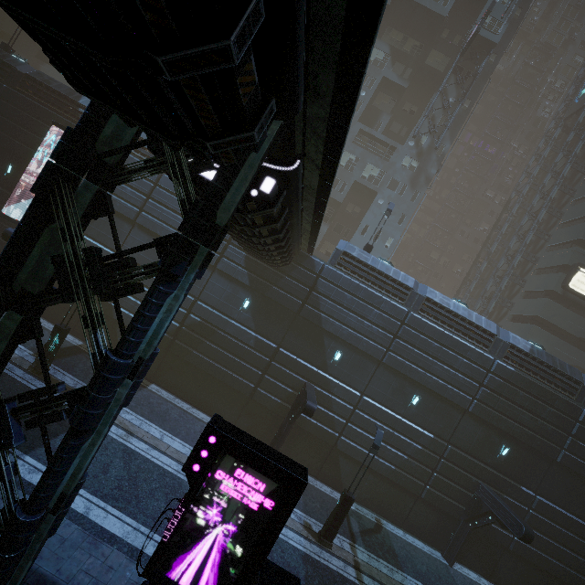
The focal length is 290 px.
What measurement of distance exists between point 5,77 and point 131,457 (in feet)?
85.7

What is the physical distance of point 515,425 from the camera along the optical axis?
58.4 ft

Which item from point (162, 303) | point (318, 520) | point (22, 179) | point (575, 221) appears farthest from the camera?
point (575, 221)

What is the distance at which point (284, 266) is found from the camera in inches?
696

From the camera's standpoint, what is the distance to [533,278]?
32.8 m

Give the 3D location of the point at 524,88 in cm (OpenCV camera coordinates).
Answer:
(4498, -3966, 5678)

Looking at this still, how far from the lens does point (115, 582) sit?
7.90 metres

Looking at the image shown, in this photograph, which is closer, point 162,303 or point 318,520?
point 162,303

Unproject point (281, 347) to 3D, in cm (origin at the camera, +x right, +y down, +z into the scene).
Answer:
(-73, 351, 1856)

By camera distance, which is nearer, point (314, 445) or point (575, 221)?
point (314, 445)

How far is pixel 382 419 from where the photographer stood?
1798cm

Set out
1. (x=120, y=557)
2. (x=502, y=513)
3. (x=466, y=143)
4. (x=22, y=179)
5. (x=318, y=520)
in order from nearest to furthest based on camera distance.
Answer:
(x=120, y=557) → (x=318, y=520) → (x=502, y=513) → (x=22, y=179) → (x=466, y=143)

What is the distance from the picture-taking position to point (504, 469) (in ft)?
58.9

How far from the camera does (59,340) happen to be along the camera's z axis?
13.9 metres

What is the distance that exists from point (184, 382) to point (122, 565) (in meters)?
10.6

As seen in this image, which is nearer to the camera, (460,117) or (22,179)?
(22,179)

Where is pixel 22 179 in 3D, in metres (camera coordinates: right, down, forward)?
(-17.13, -7.16, 18.55)

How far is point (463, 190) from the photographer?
184 feet

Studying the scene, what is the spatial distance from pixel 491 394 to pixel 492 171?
56.7m

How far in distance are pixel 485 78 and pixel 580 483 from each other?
39.0m

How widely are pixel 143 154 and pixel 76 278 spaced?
58.9ft

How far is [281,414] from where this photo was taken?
18.1 metres

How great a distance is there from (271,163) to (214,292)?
523 inches
